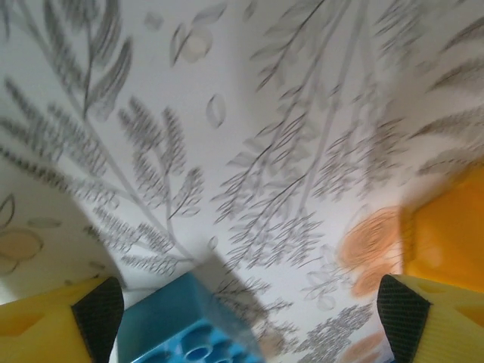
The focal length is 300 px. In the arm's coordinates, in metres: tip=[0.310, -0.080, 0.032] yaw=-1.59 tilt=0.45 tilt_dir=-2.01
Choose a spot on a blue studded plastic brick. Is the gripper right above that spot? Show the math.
Blue studded plastic brick: pixel (185, 329)
Where the gripper would land: (229, 250)
Offset right in the picture ≈ -0.023 m
Offset up in the picture ≈ -0.008 m
Picture right, in the arm's axes = (cos(yaw), sin(yaw)) = (cos(-1.59), sin(-1.59)) = (-0.019, -1.000)
Picture up, in the arm's axes = (-sin(yaw), cos(yaw)) = (1.000, -0.019)
Move = offset right × picture right + offset up × picture up = -0.023 × (-0.019, -1.000) + (-0.008) × (1.000, -0.019) = (-0.008, 0.023) m
Goal = tip + move = (0.310, -0.080) + (-0.008, 0.023) = (0.302, -0.057) m
Length of the move = √((-0.008)² + 0.023²) = 0.024 m
Lined up (within 0.02 m)? 0.024 ≥ 0.02, so no
